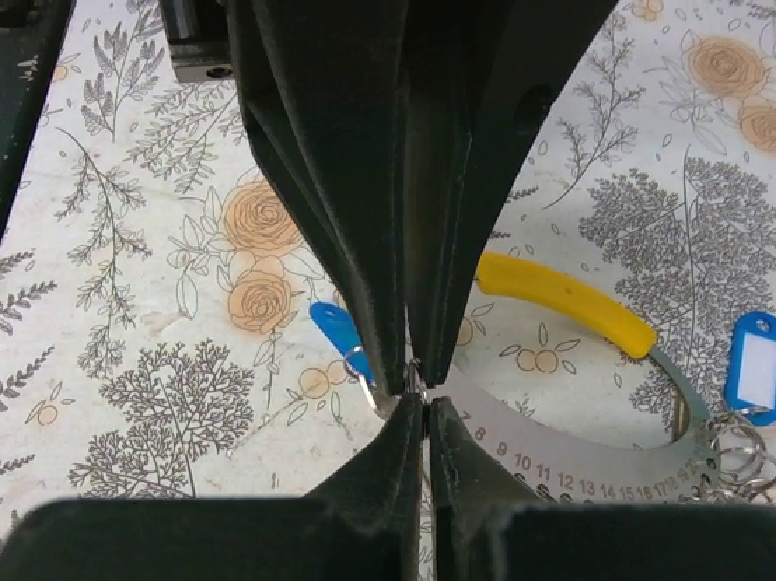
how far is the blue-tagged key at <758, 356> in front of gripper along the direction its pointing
Something like 5.3 centimeters.
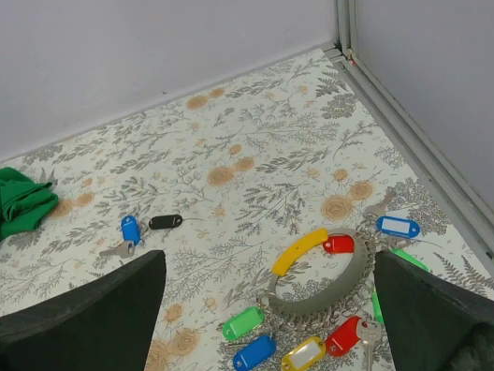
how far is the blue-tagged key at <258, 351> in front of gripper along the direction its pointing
Something like 4.8 centimeters.
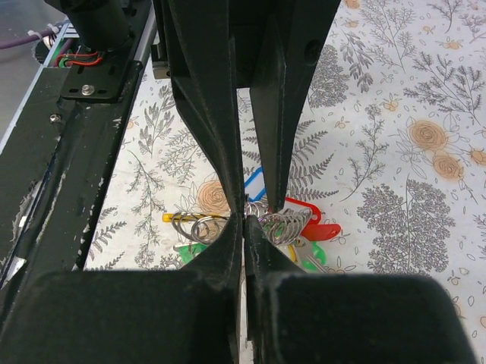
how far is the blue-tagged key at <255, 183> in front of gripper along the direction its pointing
Something like 11.2 centimeters.
